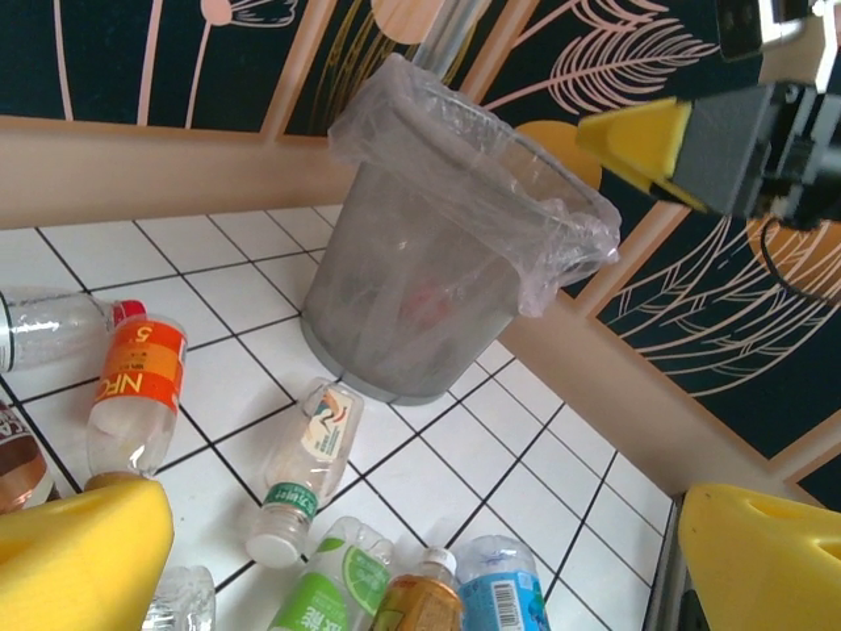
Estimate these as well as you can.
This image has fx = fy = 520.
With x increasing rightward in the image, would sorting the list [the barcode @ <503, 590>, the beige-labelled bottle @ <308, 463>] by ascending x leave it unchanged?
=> no
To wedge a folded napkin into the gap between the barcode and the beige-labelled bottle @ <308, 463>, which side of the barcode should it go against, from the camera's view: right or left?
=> left
